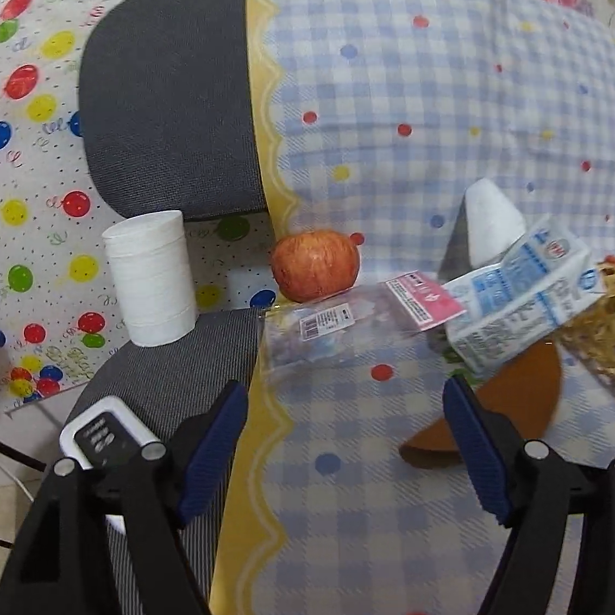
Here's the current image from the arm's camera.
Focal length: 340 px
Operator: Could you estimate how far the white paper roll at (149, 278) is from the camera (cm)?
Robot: The white paper roll at (149, 278) sits about 23.5 cm away.
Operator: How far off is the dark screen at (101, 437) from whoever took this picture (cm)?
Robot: Around 15.7 cm.
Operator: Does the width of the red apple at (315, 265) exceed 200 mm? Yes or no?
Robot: No
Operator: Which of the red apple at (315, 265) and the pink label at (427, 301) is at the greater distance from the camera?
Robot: I think the red apple.
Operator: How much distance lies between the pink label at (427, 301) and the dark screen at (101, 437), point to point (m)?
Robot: Straight line: 0.243 m.
